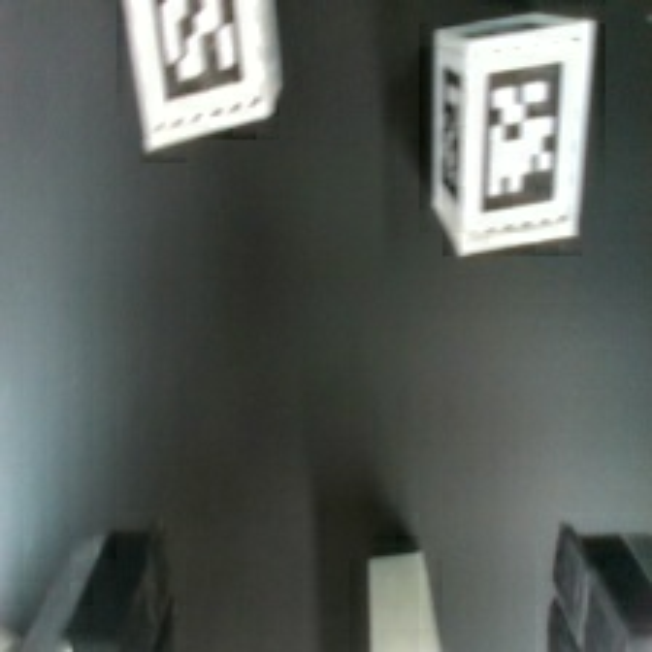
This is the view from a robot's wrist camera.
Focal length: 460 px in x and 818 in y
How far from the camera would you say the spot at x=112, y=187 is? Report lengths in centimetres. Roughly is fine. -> 15 cm
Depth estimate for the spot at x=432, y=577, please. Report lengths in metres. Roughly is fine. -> 0.18 m
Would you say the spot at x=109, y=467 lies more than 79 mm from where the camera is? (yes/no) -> yes
